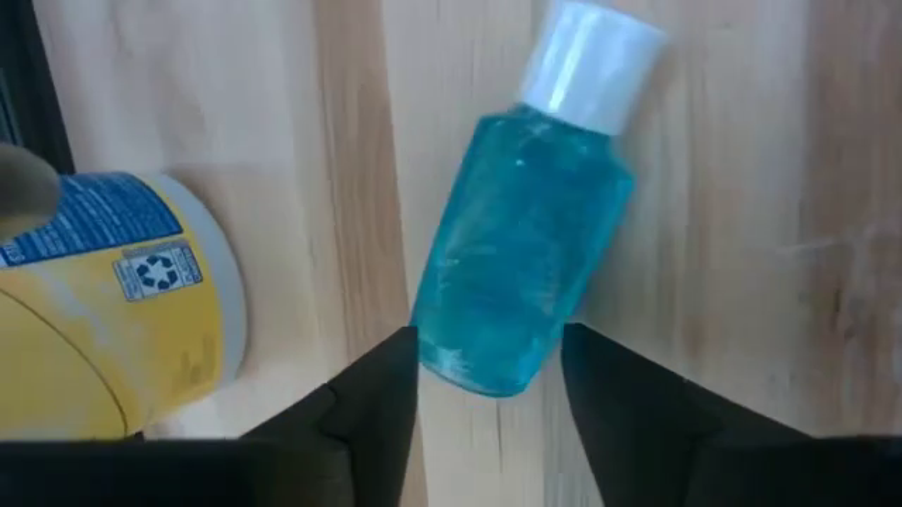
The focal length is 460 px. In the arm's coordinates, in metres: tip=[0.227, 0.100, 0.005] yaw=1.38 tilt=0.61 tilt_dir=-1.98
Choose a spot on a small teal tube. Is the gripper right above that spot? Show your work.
Small teal tube: pixel (522, 241)
Going straight down, the gripper lands at: (496, 337)
Error right in the image ~ 0.008 m
Error up in the image ~ 0.025 m
Image right, in the arm's axes = (cos(yaw), sin(yaw)) = (cos(1.38), sin(1.38)) = (0.190, 0.982)
Image up, in the arm's axes = (-sin(yaw), cos(yaw)) = (-0.982, 0.190)
Move = error right * image right + error up * image up = 0.008 * (0.190, 0.982) + 0.025 * (-0.982, 0.190) = (-0.023, 0.013) m
Target = tip + move = (0.227, 0.100) + (-0.023, 0.013) = (0.204, 0.113) m
Length of the move = sqrt((-0.023)**2 + 0.013**2) = 0.026 m
Lined up (within 0.02 m)? 0.026 >= 0.02, so no
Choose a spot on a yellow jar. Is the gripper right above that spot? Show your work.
Yellow jar: pixel (97, 304)
Going straight down, the gripper lands at: (496, 337)
Error right in the image ~ -0.123 m
Error up in the image ~ -0.003 m
Image right, in the arm's axes = (cos(yaw), sin(yaw)) = (cos(1.38), sin(1.38)) = (0.190, 0.982)
Image up, in the arm's axes = (-sin(yaw), cos(yaw)) = (-0.982, 0.190)
Move = error right * image right + error up * image up = -0.123 * (0.190, 0.982) + (-0.003) * (-0.982, 0.190) = (-0.020, -0.121) m
Target = tip + move = (0.227, 0.100) + (-0.020, -0.121) = (0.207, -0.021) m
Length of the move = sqrt((-0.020)**2 + (-0.121)**2) = 0.123 m
Lined up (within 0.02 m)? 0.123 >= 0.02, so no
